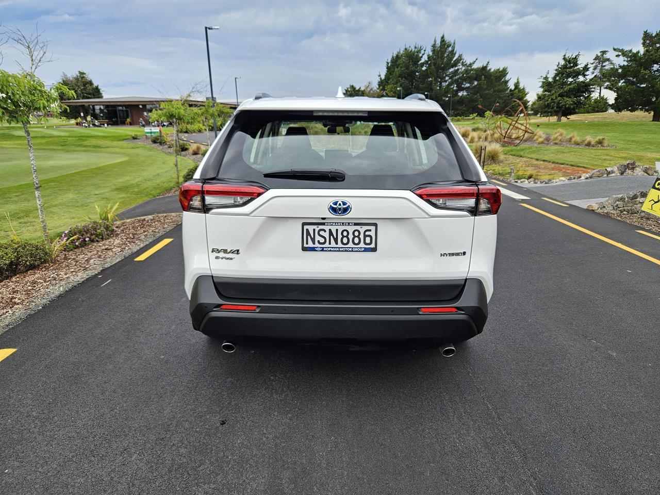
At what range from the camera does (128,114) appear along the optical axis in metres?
70.9

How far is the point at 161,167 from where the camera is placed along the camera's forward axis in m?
22.9

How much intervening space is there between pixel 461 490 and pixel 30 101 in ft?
22.2

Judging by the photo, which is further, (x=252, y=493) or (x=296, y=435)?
(x=296, y=435)

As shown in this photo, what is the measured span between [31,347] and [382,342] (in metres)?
2.96

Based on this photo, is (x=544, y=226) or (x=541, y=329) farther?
(x=544, y=226)

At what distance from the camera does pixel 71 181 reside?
1744 centimetres

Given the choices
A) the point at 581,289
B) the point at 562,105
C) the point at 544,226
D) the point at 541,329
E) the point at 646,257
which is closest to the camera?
the point at 541,329

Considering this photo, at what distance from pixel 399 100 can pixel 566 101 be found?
188 ft

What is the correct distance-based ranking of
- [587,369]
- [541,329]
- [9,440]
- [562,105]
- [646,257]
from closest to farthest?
[9,440], [587,369], [541,329], [646,257], [562,105]

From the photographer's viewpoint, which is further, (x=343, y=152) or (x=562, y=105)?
(x=562, y=105)

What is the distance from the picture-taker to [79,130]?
4800 centimetres

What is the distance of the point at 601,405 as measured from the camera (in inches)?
108

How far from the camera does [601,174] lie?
13430 millimetres

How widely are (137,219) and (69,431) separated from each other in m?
7.22

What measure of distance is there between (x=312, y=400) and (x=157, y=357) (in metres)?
1.36

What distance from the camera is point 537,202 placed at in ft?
34.6

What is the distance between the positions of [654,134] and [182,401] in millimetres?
40991

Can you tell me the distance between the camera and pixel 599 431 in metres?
2.47

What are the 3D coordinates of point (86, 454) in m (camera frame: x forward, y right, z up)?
(2.30, -1.32, -1.12)

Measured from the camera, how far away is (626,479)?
6.95 feet

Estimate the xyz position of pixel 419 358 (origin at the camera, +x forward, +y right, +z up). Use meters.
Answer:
(3.33, 0.70, -0.87)

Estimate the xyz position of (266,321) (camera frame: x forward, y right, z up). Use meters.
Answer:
(2.39, -0.36, -0.42)
